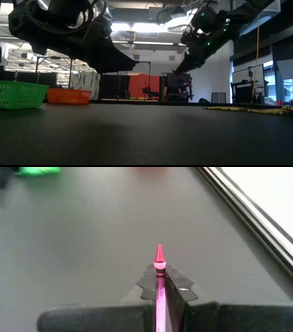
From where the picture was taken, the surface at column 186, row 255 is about 250 millimeters away.
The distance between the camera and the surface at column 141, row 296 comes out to 67 millimeters.
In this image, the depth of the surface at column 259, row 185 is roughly 363 millimeters.
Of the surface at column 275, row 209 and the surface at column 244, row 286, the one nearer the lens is the surface at column 244, row 286.
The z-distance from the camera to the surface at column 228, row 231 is 279 millimeters.
